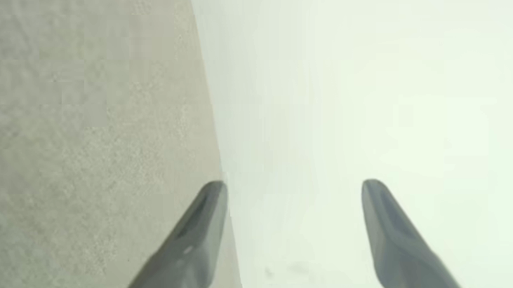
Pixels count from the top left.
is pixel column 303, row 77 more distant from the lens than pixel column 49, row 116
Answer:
Yes
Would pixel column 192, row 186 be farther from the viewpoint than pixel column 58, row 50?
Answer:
Yes
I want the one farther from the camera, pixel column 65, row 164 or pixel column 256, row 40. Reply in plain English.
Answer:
Pixel column 256, row 40, by depth.
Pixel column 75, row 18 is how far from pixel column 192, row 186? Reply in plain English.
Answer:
I get 18.1 centimetres.
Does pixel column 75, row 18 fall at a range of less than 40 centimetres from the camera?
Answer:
Yes
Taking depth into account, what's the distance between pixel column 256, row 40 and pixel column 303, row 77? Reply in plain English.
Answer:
Estimated: 10.2 centimetres.
